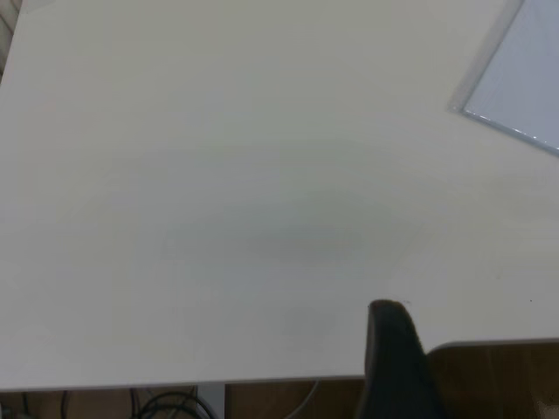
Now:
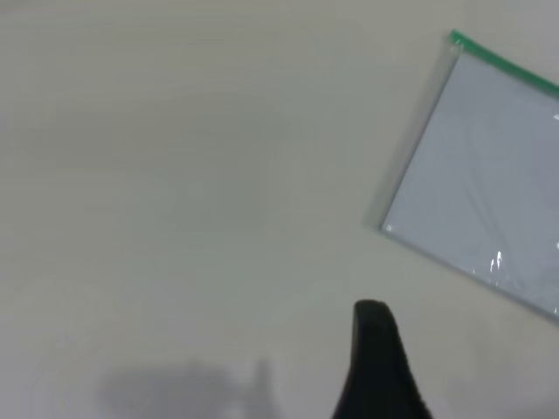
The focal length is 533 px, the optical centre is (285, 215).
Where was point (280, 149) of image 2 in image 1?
[372, 50]
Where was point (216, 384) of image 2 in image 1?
[311, 224]
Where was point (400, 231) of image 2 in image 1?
[482, 112]
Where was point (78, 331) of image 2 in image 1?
[201, 179]
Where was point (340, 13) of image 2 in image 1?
out of view
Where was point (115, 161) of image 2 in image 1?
[235, 61]
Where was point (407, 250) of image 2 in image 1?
[489, 127]
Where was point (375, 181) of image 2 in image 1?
[458, 73]
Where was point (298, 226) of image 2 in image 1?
[386, 108]
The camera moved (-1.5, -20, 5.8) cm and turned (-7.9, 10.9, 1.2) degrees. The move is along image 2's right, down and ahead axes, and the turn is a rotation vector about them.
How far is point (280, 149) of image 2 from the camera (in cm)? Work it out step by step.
Match in image 1: (372, 50)
Lens distortion: small
Without the rotation = (372, 50) rotated by (7.9, -10.9, -1.2) degrees = (267, -33)
Shift in y = -33 - 149 = -182 px
Pixels from centre = -33 - 215 = -248 px
Depth = (focal length × move down - pixels from centre × move ahead) / shift = (533 × (-20) - (-248) × 5.8) / (-182) = (-10660 - (-1438.4)) / (-182) = -9221.6 / (-182) = 50.7 cm
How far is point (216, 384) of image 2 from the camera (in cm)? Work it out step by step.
Match in image 1: (311, 224)
Lens distortion: small
Without the rotation = (311, 224) rotated by (7.9, -10.9, -1.2) degrees = (208, 150)
Shift in y = 150 - 384 = -234 px
Pixels from centre = 150 - 215 = -65 px
Depth = (focal length × move down - pixels from centre × move ahead) / shift = (533 × (-20) - (-65) × 5.8) / (-234) = (-10660 - (-377)) / (-234) = -10283 / (-234) = 43.9 cm
